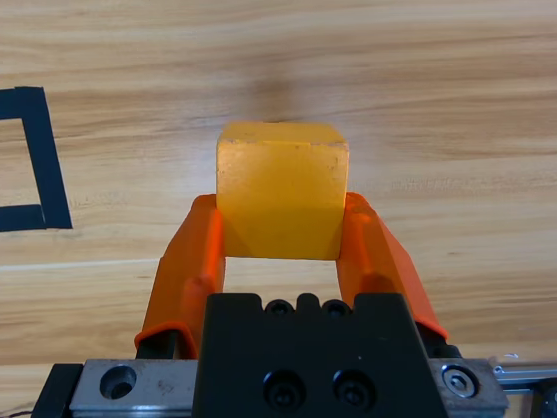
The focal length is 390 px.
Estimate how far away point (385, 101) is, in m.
0.260
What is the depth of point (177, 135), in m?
0.268
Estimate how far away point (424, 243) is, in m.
0.290
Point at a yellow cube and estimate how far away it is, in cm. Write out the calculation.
Location: (281, 172)
Edges: (279, 257), (283, 123)
Apparent span = sqrt((283 - 279)^2 + (257 - 123)^2) = 134 px
Real span: about 4.7 cm
Distance from the camera = focal length * real span / apparent span = 390 * 4.7 / 134 = 13.7 cm
